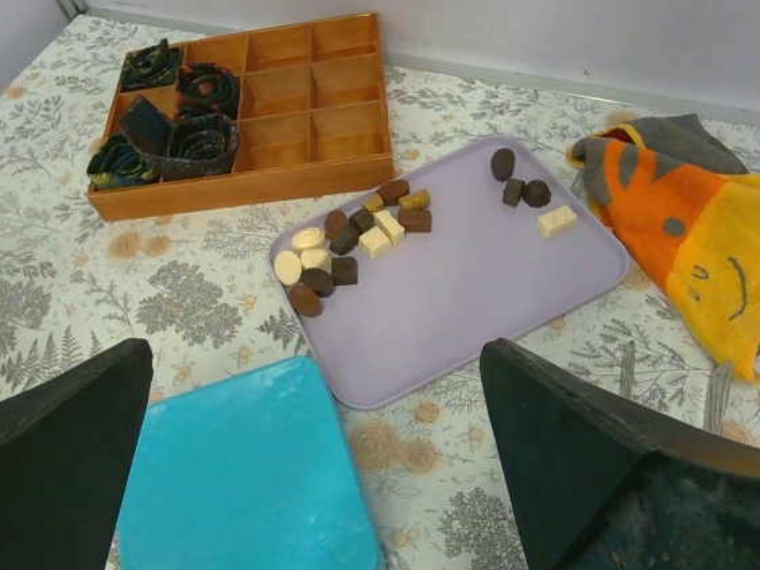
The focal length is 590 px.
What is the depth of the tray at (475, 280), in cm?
59.4
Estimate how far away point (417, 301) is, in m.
0.563
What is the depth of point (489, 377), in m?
0.144
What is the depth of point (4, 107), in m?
0.855
